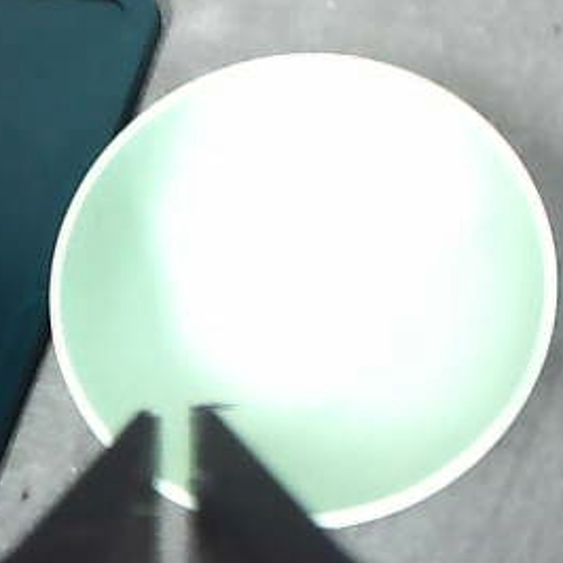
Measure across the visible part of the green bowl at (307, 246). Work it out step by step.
Physical span ≈ 13.5 cm
Edge pixels: (57, 249), (552, 322)
Span in the image = √((552 - 57)² + (322 - 249)²) = 500 px
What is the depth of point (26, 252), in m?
0.341
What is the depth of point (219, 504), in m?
0.097
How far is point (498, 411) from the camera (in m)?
0.235
